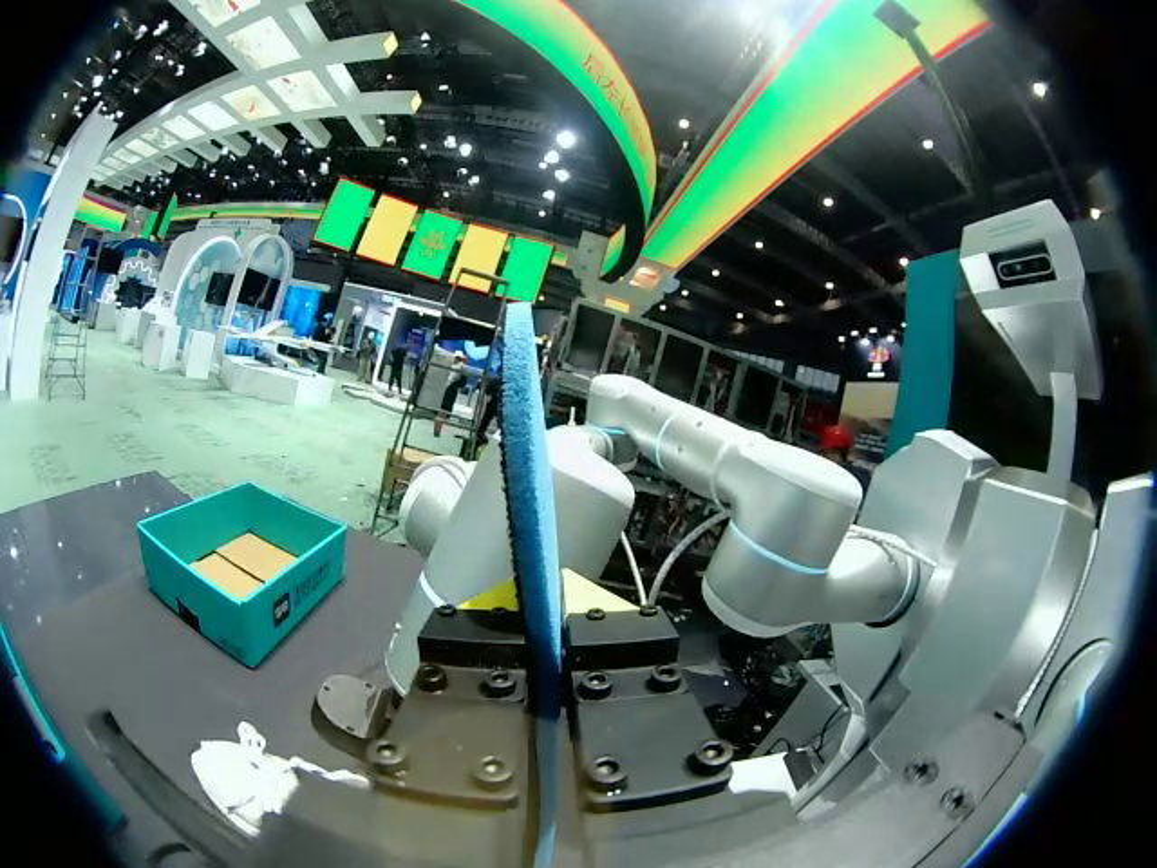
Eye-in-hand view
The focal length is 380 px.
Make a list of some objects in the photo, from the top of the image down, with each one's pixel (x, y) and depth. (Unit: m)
yellow display screen: [391, 221], 5.915 m
green display screen: [338, 226], 5.426 m
green display screen: [436, 234], 6.323 m
yellow display screen: [481, 248], 6.458 m
green display screen: [526, 261], 6.530 m
white display counter: [241, 375], 3.823 m
brown cardboard box: [263, 559], 0.621 m

